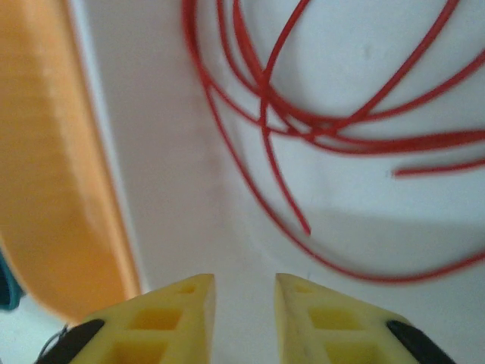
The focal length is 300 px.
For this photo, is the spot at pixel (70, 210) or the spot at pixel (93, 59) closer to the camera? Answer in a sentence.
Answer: The spot at pixel (93, 59) is closest.
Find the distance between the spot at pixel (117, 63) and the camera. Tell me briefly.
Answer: About 10.5 cm from the camera.
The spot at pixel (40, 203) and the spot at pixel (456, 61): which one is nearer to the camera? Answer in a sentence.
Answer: The spot at pixel (456, 61) is the nearer one.
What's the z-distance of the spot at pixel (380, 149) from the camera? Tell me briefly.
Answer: Roughly 11.8 cm from the viewpoint.
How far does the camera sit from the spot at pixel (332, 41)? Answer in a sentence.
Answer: Its depth is about 11.7 cm.
